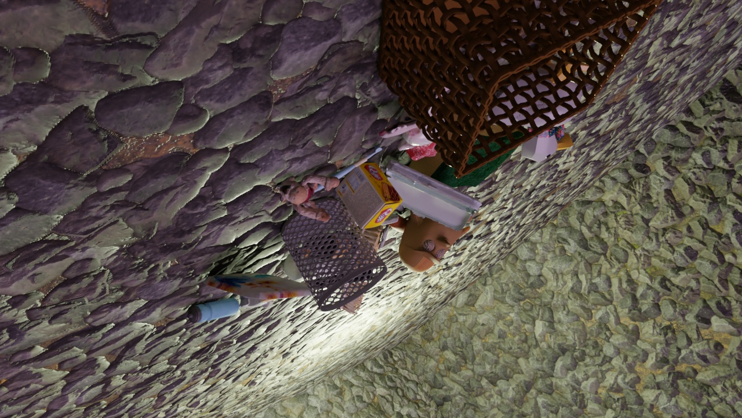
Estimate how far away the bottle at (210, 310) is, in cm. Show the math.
Edge pixels: (187, 316), (239, 305)
Real size across the view ≈ 12.0 cm
Size in the image = √((239 − 187)² + (316 − 305)²) = 53 px
Focal length ≈ 530 px
Distance = focal length × real size / size in the image = 530 × 12.0 / 53 = 120.0 cm
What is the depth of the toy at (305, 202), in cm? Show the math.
Edge pixels: (277, 186), (337, 186)
Real size across the view ≈ 10.5 cm
Size in the image = 337 − 277 = 60 px
Distance = focal length × real size / size in the image = 530 × 10.5 / 60 = 92.8 cm
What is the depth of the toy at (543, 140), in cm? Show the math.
Edge pixels: (587, 65), (523, 157)
Real size across the view ≈ 23.1 cm
Size in the image = √((587 − 523)² + (157 − 65)²) = 112 px
Distance = focal length × real size / size in the image = 530 × 23.1 / 112 = 109.3 cm
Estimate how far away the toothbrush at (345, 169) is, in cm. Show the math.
Edge pixels: (315, 189), (382, 148)
Real size across the view ≈ 15.0 cm
Size in the image = √((382 − 315)² + (189 − 148)²) = 79 px
Distance = focal length × real size / size in the image = 530 × 15.0 / 79 = 100.6 cm
